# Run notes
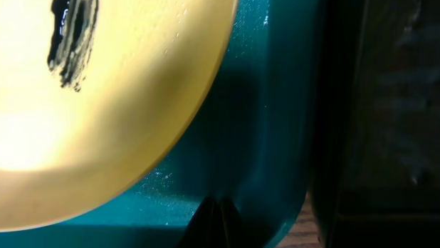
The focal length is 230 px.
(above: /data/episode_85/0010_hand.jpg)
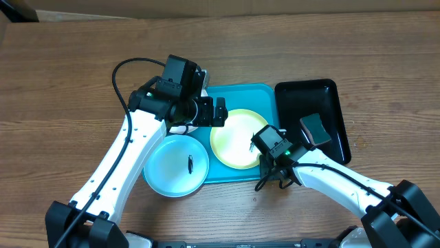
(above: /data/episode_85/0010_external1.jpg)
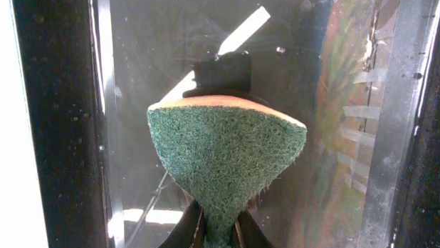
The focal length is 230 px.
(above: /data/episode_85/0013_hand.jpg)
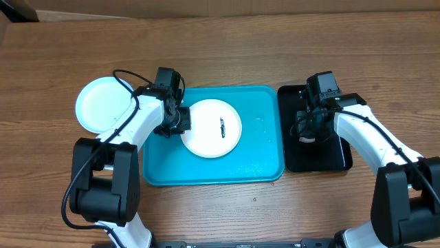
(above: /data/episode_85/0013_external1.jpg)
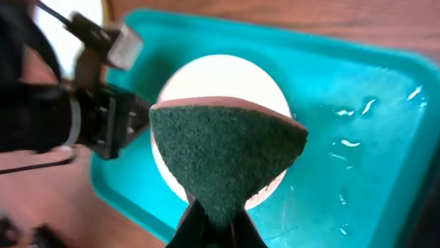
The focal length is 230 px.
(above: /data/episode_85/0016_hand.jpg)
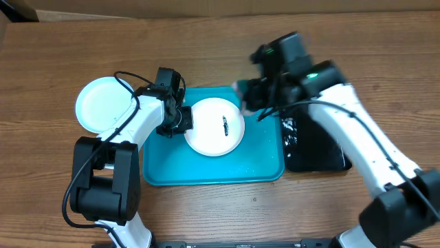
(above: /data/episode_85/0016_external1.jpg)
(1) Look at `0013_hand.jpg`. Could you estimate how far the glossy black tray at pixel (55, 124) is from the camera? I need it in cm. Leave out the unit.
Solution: 10
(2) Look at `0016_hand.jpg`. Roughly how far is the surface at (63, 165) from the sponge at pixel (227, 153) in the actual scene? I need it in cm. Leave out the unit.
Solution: 50
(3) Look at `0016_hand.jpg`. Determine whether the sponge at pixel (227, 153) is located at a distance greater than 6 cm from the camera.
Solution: Yes.
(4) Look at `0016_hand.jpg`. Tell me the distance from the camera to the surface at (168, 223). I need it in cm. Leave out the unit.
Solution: 34
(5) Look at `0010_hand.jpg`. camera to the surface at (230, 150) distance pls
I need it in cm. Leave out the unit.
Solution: 9
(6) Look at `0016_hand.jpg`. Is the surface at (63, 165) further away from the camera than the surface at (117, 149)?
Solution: Yes.
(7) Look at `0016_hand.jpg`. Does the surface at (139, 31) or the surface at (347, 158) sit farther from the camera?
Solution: surface at (139, 31)
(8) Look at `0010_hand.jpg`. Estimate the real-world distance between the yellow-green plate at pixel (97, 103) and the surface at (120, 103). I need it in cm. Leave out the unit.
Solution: 1
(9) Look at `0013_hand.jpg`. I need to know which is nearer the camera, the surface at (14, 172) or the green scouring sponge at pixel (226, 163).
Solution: green scouring sponge at pixel (226, 163)
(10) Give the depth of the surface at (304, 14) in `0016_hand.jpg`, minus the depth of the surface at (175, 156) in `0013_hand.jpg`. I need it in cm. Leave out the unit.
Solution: 17
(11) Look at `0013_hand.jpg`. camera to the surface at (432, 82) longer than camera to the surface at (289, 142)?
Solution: Yes.
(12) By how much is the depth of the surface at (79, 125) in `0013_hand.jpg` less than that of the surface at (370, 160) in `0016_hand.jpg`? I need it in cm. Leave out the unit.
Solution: 11
